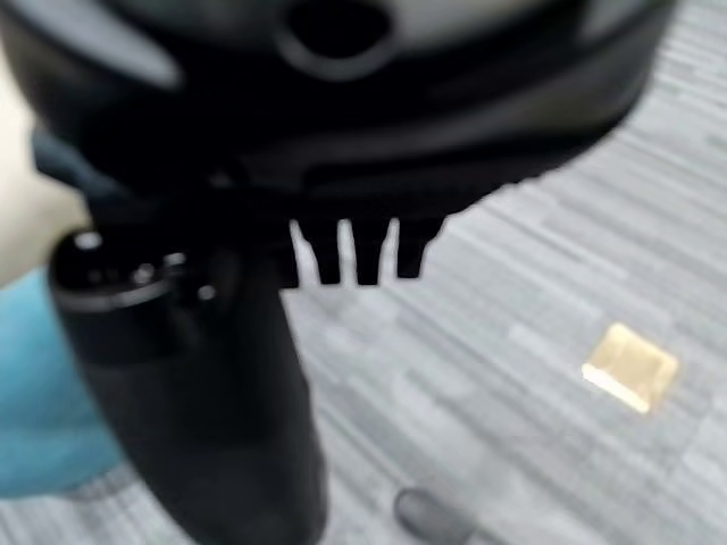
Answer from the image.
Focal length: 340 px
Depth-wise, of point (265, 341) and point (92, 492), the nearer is point (265, 341).
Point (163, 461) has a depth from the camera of 2.7 inches.
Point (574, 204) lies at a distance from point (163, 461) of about 39.2 inches.
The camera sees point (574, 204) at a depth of 33.6 inches.
